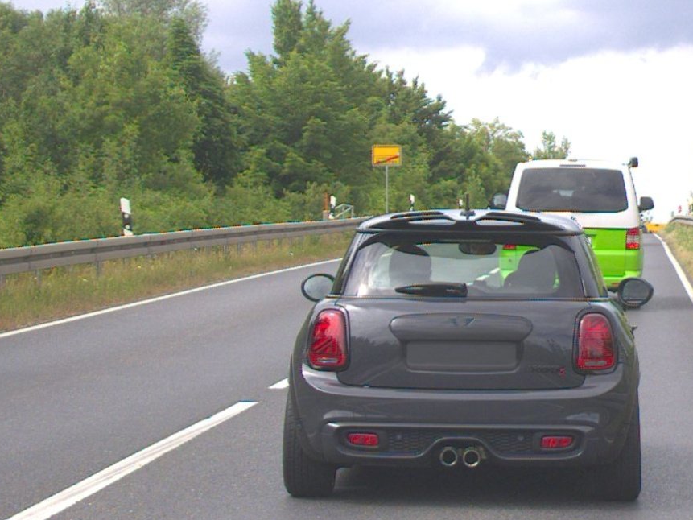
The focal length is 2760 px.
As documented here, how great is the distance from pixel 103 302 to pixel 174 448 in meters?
17.4

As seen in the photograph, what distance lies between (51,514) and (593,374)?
2575 millimetres

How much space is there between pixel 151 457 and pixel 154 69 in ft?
154

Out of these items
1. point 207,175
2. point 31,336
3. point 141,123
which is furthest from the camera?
point 207,175

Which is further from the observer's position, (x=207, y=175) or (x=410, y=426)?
(x=207, y=175)

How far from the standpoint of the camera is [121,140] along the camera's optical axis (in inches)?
2456

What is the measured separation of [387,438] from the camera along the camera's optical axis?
12.7 meters

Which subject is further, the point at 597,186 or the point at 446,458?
the point at 597,186

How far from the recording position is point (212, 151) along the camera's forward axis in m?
67.3

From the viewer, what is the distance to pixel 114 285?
119 feet

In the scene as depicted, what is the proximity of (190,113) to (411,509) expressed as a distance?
50.3 metres

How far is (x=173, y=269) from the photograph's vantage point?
4233 cm

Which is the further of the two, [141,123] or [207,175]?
[207,175]

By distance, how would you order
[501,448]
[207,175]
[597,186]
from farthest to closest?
[207,175], [597,186], [501,448]

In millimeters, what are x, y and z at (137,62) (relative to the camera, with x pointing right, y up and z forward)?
(-4657, 4377, 61836)

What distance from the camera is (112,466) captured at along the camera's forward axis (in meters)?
15.0

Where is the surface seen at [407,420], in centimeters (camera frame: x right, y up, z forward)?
(28, -73, 1265)

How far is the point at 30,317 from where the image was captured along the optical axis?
29526 millimetres

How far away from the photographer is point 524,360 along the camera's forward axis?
12.7 meters

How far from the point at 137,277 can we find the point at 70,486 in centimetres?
2545

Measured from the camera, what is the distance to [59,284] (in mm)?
35146

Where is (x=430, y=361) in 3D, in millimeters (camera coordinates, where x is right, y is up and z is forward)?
(387, -462, 12740)

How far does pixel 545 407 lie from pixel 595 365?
0.30 metres
